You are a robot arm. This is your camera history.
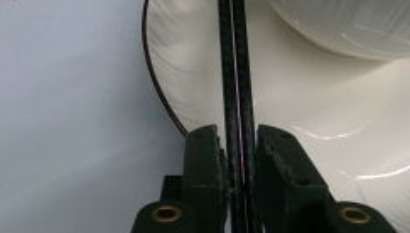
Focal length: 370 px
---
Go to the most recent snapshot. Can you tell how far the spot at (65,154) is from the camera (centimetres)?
about 15.8 cm
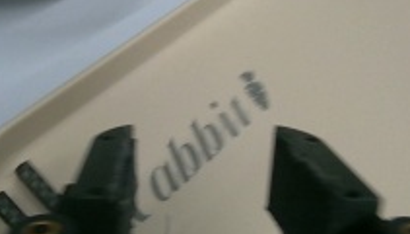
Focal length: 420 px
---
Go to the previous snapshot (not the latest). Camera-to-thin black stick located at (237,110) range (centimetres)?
about 10.3 cm
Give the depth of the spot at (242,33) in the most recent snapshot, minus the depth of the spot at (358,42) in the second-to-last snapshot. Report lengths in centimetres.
6.7 cm
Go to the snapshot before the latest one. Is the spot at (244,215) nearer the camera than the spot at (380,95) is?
yes
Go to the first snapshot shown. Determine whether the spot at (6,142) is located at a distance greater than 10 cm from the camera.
yes
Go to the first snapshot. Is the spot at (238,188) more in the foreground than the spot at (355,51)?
yes
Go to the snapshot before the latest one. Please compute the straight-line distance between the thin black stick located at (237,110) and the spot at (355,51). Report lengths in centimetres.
about 7.3 cm
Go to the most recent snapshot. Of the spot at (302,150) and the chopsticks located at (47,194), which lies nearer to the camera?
the spot at (302,150)
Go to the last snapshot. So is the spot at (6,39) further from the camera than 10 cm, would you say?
yes
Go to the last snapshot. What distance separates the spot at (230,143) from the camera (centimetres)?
about 17.8 cm
